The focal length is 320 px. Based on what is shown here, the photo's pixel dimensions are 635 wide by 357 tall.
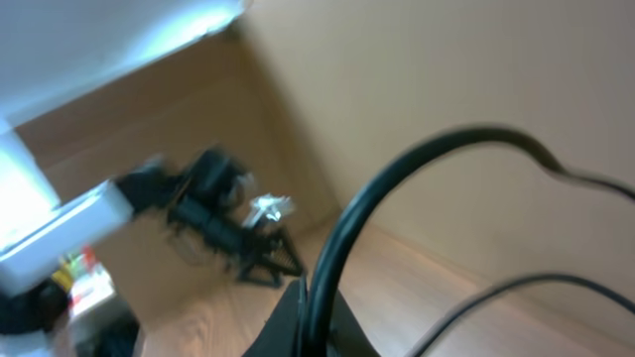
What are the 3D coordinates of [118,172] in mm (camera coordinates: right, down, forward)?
(-593, -17, 968)

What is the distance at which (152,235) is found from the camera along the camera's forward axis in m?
1.006

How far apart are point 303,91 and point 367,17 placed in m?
0.439

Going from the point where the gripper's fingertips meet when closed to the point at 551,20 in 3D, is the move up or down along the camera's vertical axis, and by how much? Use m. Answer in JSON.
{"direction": "up", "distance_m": 0.190}

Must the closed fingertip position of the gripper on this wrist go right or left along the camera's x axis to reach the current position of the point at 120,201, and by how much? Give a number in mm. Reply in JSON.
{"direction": "left", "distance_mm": 253}

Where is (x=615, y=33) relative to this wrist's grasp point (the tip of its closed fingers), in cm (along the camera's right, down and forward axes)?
(25.9, -15.9, 18.0)

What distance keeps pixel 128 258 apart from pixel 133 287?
3.92 inches

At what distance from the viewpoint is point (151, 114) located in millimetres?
973

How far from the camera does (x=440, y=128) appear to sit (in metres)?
0.525

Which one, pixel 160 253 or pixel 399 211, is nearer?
pixel 399 211

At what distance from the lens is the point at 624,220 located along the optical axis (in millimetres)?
337

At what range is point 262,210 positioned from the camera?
48.0 centimetres

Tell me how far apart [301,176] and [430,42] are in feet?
2.467

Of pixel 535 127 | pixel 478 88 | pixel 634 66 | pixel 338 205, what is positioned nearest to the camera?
pixel 634 66

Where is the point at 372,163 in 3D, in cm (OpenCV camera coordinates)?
(14.5, -3.6, 80.0)

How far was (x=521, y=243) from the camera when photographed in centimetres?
48.3

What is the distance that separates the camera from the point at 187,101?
1004mm

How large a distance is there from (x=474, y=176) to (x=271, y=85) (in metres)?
0.765

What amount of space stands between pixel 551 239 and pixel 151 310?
1114mm

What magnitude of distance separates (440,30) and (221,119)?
770 mm

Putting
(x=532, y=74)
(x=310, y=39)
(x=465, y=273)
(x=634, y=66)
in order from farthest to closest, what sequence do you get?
(x=310, y=39) → (x=465, y=273) → (x=532, y=74) → (x=634, y=66)

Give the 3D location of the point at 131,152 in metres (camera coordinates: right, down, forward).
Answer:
(-0.556, -0.078, 0.972)

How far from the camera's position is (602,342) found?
1.437 feet

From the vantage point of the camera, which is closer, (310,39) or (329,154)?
(310,39)

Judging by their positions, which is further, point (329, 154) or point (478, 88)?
point (329, 154)

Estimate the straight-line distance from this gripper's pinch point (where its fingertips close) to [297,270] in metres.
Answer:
0.360

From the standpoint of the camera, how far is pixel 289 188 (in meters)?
1.147
